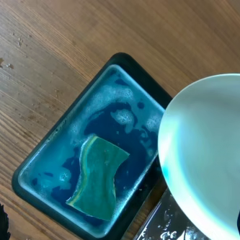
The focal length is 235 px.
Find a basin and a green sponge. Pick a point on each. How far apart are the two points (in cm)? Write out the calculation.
Basin: pixel (46, 162), depth ≈ 35.3 cm
Green sponge: pixel (99, 179), depth ≈ 37.9 cm
Offset across the image ≈ 8.3 cm
Depth offset = 37.9 − 35.3 = 2.6 cm
Distance = √(offset across the image² + depth offset²) = √(8.3² + 2.6²) = 8.7 cm
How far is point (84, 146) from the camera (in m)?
0.38
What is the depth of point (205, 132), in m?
0.23
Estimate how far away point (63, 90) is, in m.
0.37
